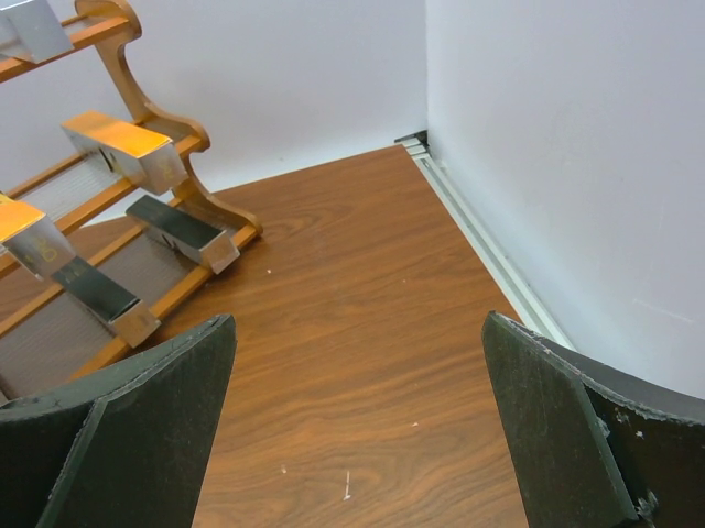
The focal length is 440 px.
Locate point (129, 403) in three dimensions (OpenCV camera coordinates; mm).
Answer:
(-45, 26, 83)

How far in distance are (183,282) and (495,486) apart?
0.42 meters

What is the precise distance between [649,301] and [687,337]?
40mm

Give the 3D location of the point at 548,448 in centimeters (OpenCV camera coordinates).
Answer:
(4.2, 4.0, 9.8)

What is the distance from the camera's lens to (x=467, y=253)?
1.833 ft

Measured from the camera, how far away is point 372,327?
496mm

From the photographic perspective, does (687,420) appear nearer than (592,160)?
Yes

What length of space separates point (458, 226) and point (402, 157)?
19.6cm

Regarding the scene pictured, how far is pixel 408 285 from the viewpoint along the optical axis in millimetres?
533

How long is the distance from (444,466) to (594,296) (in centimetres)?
22.3

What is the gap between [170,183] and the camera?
17.76 inches

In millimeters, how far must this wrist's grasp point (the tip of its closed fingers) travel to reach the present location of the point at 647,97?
290

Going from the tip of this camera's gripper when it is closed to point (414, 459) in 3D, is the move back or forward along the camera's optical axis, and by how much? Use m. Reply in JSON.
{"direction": "forward", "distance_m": 0.239}

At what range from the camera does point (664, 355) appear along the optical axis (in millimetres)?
355

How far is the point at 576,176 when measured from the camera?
0.40 meters

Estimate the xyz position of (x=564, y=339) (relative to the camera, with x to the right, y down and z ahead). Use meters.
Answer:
(0.221, 0.075, 0.469)

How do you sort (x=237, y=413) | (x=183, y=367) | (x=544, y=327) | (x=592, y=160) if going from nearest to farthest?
(x=183, y=367)
(x=592, y=160)
(x=237, y=413)
(x=544, y=327)

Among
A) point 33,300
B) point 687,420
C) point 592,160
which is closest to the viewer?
point 687,420

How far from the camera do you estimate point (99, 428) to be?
2.90 inches

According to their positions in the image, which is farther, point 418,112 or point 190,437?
point 418,112

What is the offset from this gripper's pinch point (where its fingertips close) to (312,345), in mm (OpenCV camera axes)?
(-54, 67, 339)

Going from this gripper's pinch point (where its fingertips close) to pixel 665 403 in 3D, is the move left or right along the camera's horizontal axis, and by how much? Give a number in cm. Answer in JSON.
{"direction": "right", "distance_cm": 5.3}

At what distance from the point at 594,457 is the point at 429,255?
1.611 feet

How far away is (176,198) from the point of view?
0.62 metres

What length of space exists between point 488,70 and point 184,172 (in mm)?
369

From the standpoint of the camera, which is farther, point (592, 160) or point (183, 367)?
point (592, 160)

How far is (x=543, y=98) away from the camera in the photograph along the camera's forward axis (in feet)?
1.38
